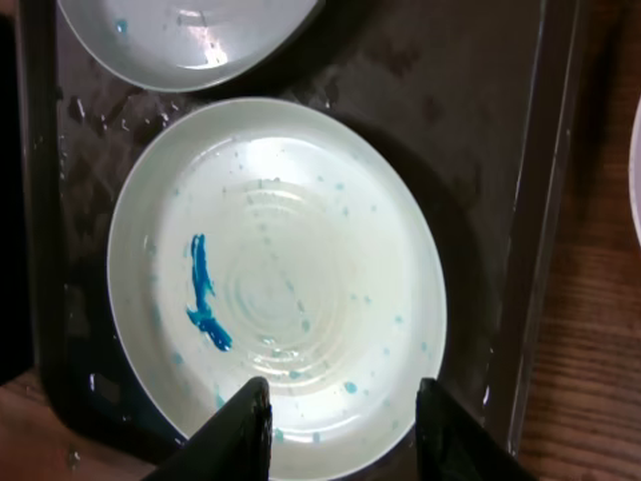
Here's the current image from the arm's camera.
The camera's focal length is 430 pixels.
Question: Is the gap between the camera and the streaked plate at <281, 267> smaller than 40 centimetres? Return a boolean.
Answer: True

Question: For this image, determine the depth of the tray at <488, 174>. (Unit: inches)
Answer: 6.9 inches.

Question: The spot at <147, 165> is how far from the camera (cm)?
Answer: 24.5 centimetres.

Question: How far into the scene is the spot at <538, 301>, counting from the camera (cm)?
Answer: 17.4 centimetres.

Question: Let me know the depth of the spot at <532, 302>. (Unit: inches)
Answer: 6.9 inches.

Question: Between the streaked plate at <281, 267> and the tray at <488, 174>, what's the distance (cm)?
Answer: 10.9 centimetres.

